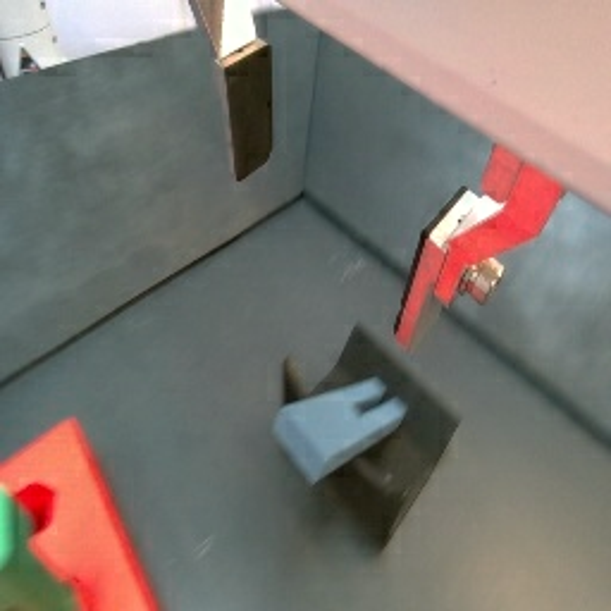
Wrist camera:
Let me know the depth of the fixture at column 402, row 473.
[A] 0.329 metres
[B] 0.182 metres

[A]

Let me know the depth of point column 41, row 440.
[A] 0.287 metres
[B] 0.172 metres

[A]

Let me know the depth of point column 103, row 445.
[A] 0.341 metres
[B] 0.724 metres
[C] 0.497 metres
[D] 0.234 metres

[A]

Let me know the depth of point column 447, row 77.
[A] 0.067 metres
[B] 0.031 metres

[A]

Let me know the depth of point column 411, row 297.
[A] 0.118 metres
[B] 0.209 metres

[A]

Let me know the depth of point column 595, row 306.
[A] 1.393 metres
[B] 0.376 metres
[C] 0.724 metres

[B]

